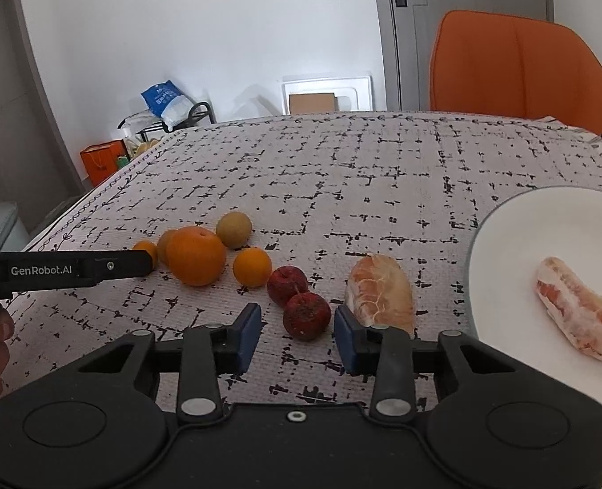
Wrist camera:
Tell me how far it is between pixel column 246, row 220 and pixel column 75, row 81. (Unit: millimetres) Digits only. 2620
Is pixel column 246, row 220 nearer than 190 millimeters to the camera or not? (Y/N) N
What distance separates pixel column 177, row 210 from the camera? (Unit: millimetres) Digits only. 297
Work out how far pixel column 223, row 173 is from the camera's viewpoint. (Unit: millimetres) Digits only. 349
